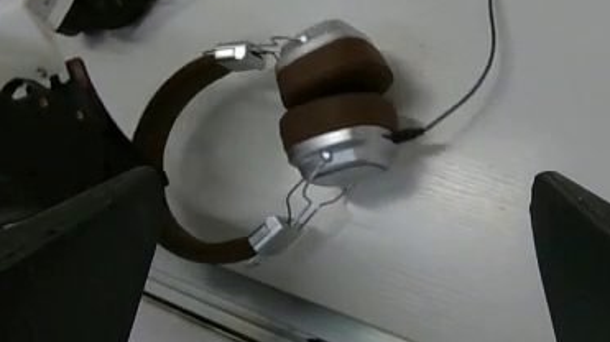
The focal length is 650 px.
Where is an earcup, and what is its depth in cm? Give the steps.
Location: (347, 64)
Opposite edges: (276, 79), (385, 62)
Apparent size = √((385 - 276)² + (79 - 62)²) = 110 px
Physical size ≈ 7.4 cm
Depth = focal length · physical size / apparent size = 650 · 7.4 / 110 = 43.7 cm
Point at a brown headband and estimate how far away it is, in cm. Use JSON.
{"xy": [206, 71], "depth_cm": 48.3}
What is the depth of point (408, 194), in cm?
44.2
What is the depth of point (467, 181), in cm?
43.0
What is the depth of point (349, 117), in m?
0.405
